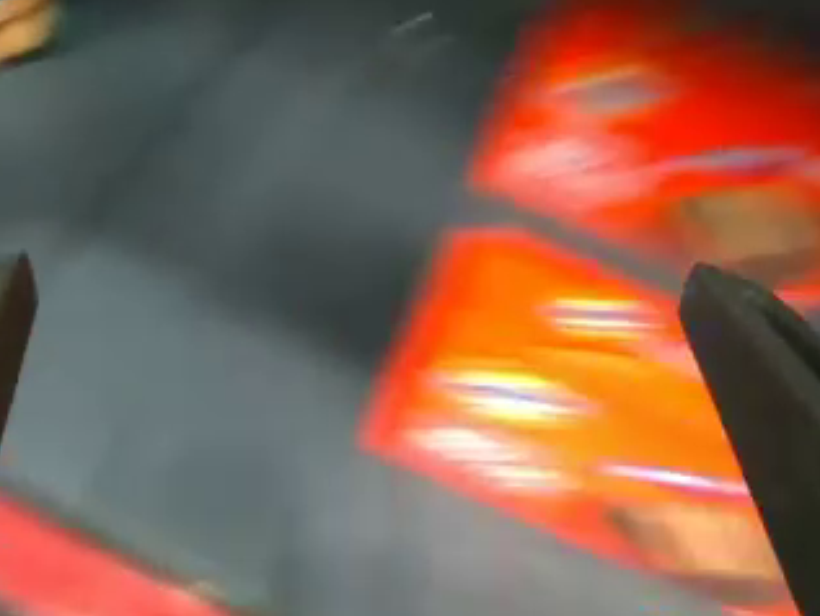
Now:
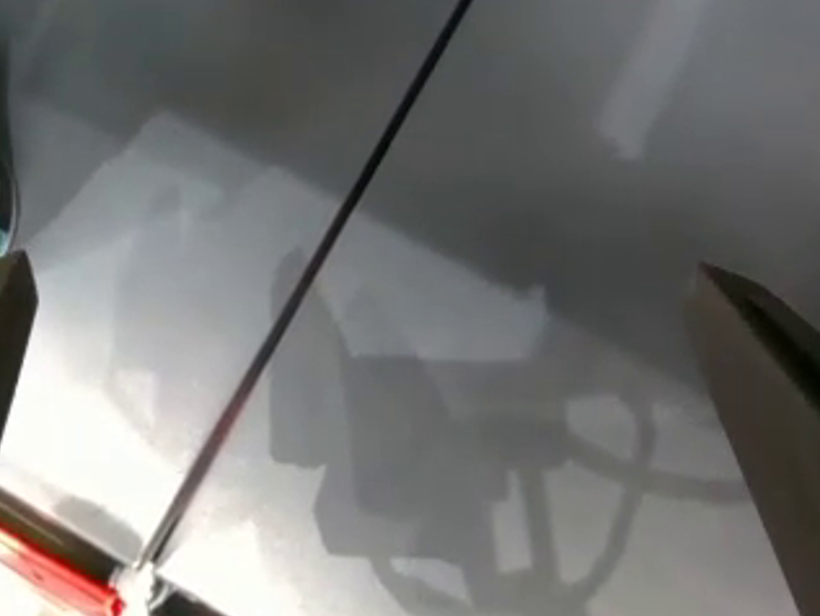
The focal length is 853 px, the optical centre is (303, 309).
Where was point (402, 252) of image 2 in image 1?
[126, 246]
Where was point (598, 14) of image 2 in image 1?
[266, 126]
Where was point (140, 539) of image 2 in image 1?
out of view
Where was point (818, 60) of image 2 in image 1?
[399, 157]
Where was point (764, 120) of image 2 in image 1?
[365, 185]
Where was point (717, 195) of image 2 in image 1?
[334, 223]
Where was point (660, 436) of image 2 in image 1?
[289, 353]
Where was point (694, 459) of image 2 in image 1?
[310, 367]
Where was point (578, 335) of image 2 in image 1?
[239, 296]
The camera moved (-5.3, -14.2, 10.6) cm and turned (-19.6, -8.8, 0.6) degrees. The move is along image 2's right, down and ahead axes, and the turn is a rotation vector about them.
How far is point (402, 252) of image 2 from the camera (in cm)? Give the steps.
In image 1: (126, 246)
Lens distortion: small
Corrected for the turn = (126, 246) rotated by (19.6, 8.8, -0.6) degrees = (249, -62)
Disparity in y = -62 - 252 = -314 px
Pixels from centre = -62 - 309 = -371 px
Depth = (focal length * move down - pixels from centre * move ahead) / disparity = (853 * (-14.2) - (-371) * 10.6) / (-314) = (-12112.6 - (-3932.6)) / (-314) = -8180 / (-314) = 26.1 cm
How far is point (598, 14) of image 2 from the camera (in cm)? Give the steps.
In image 1: (266, 126)
Lens distortion: small
Corrected for the turn = (266, 126) rotated by (19.6, 8.8, -0.6) degrees = (399, -221)
Disparity in y = -221 - 14 = -235 px
Pixels from centre = -221 - 309 = -530 px
Depth = (focal length * move down - pixels from centre * move ahead) / disparity = (853 * (-14.2) - (-530) * 10.6) / (-235) = (-12112.6 - (-5618)) / (-235) = -6494.6 / (-235) = 27.6 cm
